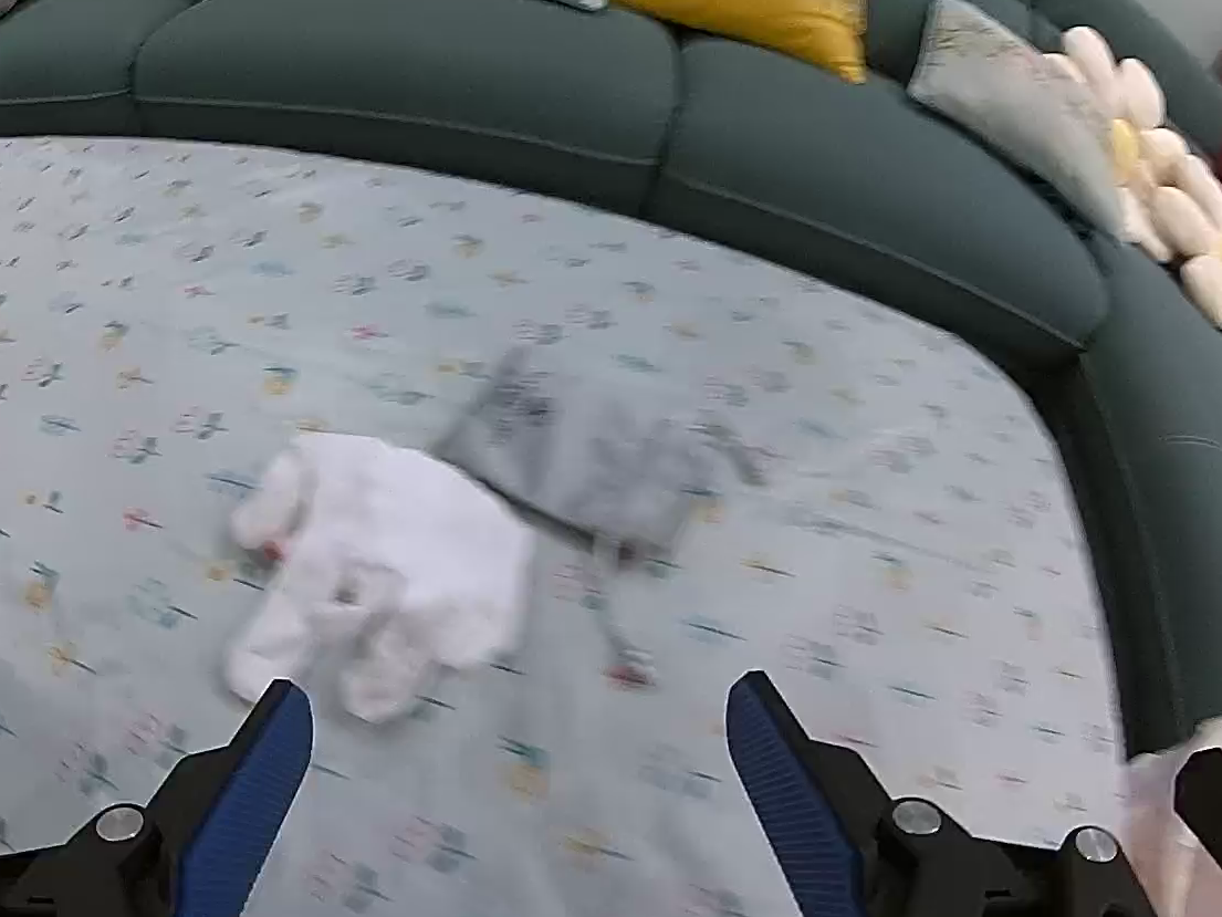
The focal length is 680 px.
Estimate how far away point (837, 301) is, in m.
0.39
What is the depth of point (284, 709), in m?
0.10
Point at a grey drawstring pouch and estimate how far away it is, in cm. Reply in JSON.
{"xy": [607, 462], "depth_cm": 28.1}
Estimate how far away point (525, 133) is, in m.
0.69
